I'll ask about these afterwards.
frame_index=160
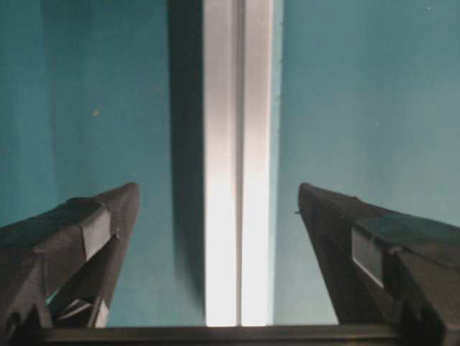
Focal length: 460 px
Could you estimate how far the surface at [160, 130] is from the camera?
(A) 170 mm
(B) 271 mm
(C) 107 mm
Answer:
(B) 271 mm
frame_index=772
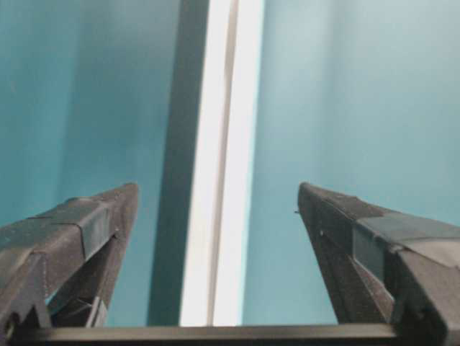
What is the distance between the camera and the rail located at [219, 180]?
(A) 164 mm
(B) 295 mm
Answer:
(B) 295 mm
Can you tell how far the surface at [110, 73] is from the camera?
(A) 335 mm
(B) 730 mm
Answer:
(A) 335 mm
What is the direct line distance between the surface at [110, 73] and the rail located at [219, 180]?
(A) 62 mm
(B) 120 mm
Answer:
(B) 120 mm
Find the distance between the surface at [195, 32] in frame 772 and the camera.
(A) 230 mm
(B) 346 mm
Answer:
(B) 346 mm
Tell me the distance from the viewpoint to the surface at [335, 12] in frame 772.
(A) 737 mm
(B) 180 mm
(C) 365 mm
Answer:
(C) 365 mm
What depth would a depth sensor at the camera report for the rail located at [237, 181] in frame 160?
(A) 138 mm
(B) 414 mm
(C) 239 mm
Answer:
(C) 239 mm
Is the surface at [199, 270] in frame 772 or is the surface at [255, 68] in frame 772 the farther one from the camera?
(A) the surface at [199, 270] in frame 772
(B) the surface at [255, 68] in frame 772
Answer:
(B) the surface at [255, 68] in frame 772
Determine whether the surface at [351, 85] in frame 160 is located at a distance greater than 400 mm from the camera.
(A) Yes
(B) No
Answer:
(B) No
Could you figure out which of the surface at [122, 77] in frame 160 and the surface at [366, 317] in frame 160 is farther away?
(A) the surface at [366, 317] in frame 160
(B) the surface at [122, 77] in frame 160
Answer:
(B) the surface at [122, 77] in frame 160
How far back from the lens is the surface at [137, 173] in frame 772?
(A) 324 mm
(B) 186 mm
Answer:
(A) 324 mm
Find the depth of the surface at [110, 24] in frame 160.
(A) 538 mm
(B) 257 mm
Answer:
(B) 257 mm
